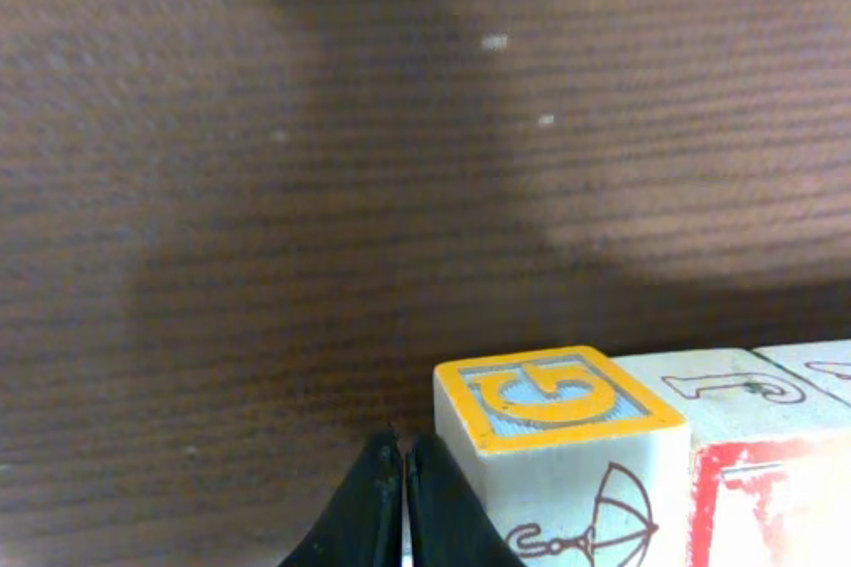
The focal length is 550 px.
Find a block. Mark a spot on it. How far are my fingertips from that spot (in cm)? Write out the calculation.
Where the fingertips would meet: at (403, 460), depth: about 9.5 cm
Block: at (568, 441), depth: about 7.6 cm
Forward = object depth - fingertip depth = 7.6 - 9.5 = -1.9 cm
Right of the fingertips: about 2.3 cm
Down from the fingertips: about -0.9 cm
Straight-line distance = sqrt(forward^2 + right^2 + down^2) = sqrt((-1.9)^2 + 2.3^2 + (-0.9)^2) = 3.1 cm
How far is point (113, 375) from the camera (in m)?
0.10
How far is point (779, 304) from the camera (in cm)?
11.5
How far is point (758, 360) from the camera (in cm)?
10.5
